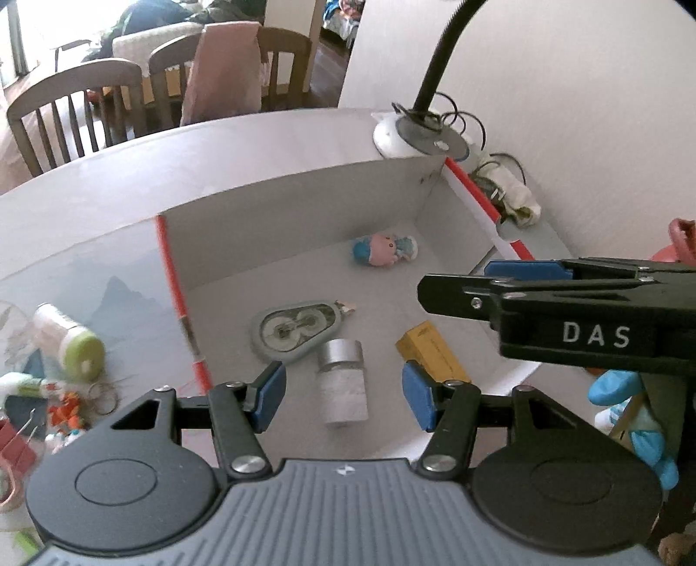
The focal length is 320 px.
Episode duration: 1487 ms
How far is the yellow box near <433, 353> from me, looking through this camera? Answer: 26.2 centimetres
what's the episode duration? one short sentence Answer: The episode duration is 1487 ms.
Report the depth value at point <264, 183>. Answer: 22.4 centimetres
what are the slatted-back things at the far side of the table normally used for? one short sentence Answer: They are chairs, used for sitting on.
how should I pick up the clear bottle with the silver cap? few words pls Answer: Grip gently around the body, keep upright
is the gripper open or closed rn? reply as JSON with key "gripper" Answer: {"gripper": "open"}
